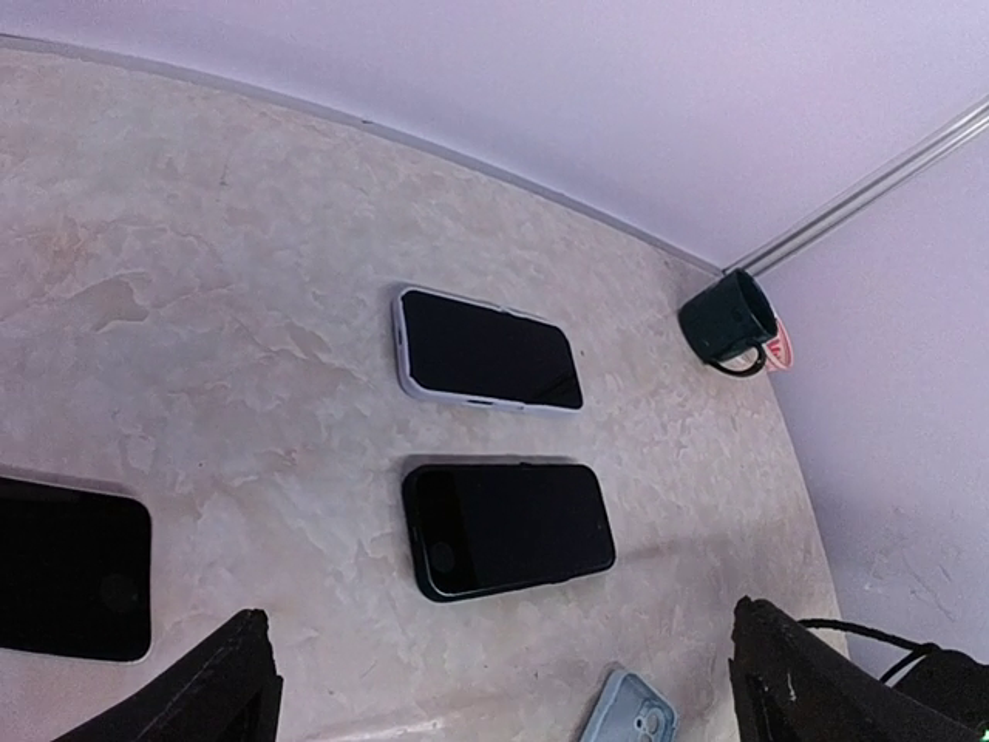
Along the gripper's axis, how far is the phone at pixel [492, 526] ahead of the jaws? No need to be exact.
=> Still 17 centimeters.
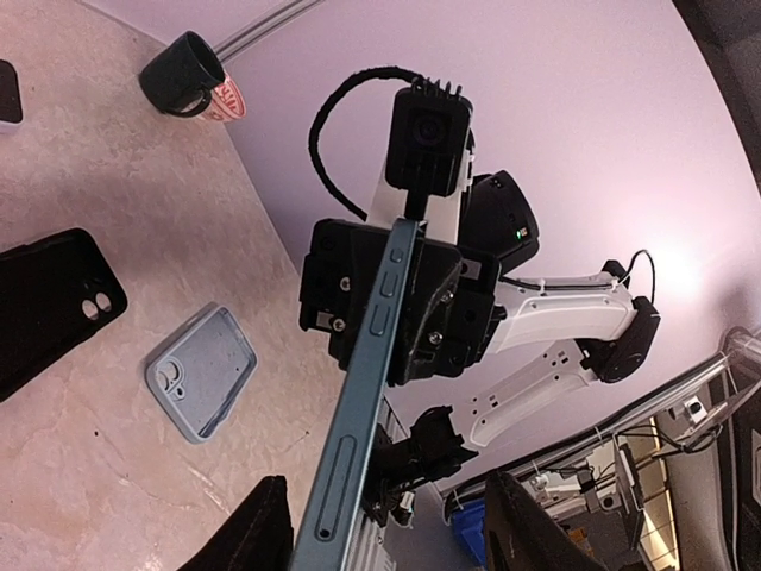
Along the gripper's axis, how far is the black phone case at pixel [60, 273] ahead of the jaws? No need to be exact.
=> Still 15 centimeters.
